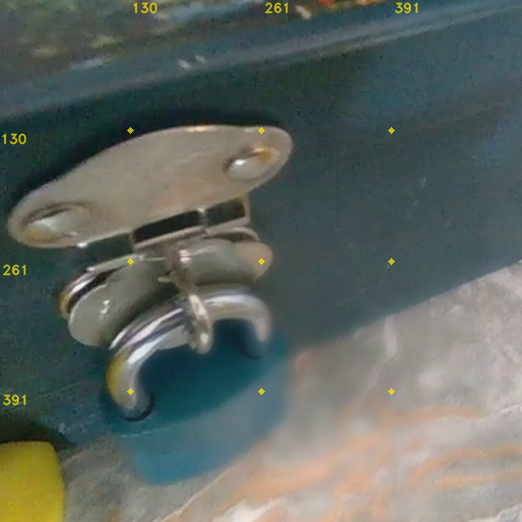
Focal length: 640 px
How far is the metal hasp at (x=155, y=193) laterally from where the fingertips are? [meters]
Left by 0.018 m.
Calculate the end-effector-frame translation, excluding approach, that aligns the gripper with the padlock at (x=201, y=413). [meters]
Left by 0.020 m, up by 0.017 m.
